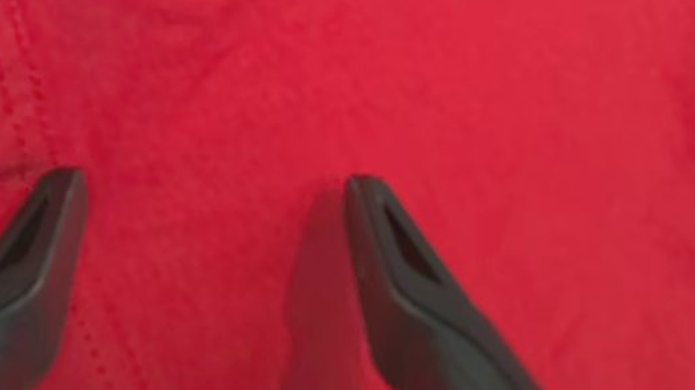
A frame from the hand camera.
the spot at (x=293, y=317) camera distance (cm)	10.5
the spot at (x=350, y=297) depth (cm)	11.1
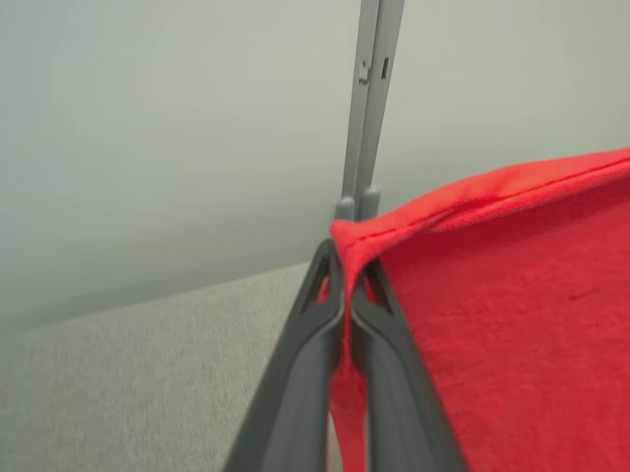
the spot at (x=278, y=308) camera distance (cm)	42.4
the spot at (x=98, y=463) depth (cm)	30.7
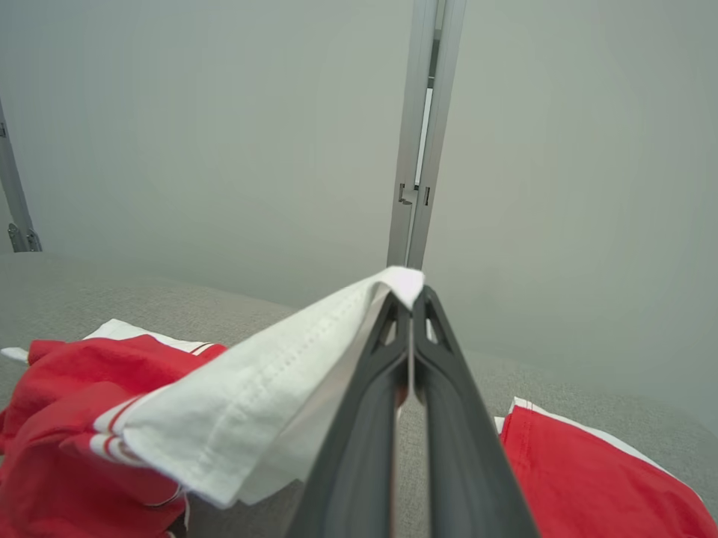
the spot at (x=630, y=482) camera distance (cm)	24.2
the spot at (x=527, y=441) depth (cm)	28.1
